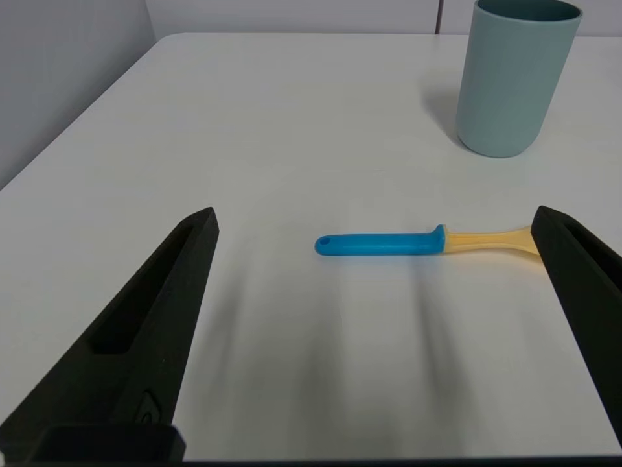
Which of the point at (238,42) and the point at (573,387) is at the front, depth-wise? The point at (573,387).
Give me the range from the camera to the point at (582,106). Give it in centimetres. Approx. 38.5 centimeters.
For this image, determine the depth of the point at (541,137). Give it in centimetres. Approx. 34.3 centimeters.
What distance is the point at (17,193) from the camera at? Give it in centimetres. Approx. 31.6 centimeters.
